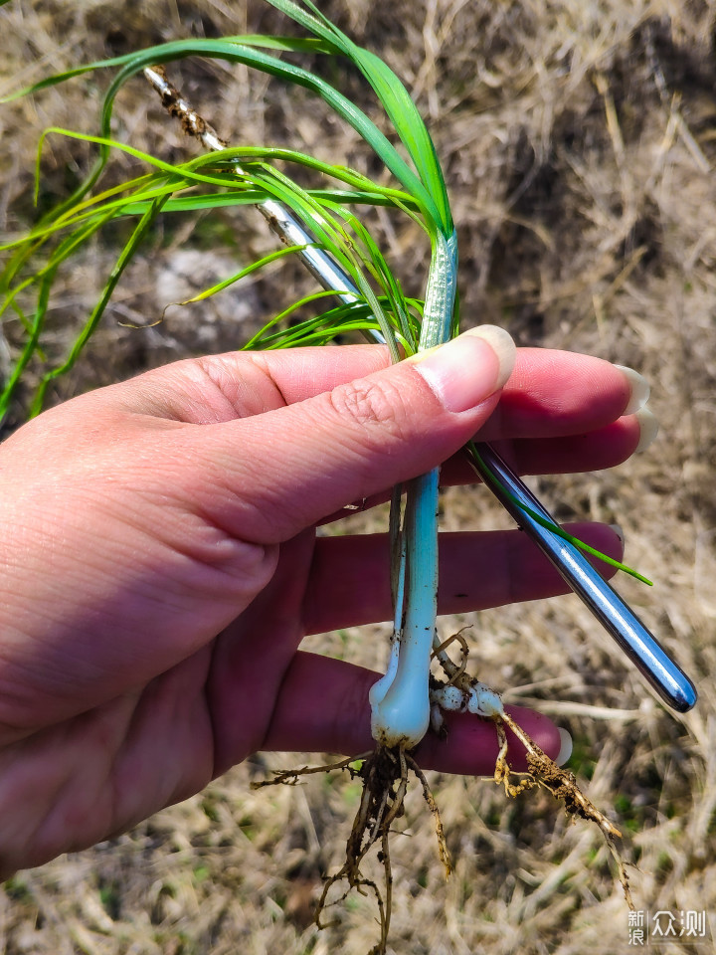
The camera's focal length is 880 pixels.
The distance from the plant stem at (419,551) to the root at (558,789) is 0.052 meters.
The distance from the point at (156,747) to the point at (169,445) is 0.066 meters.
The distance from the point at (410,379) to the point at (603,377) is 0.056 meters.
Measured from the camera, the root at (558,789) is 0.165 meters away.
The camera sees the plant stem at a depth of 0.161 meters.
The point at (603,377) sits 0.181 meters from the camera.
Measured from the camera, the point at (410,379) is 0.144 meters away.
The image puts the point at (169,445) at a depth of 0.143 meters.
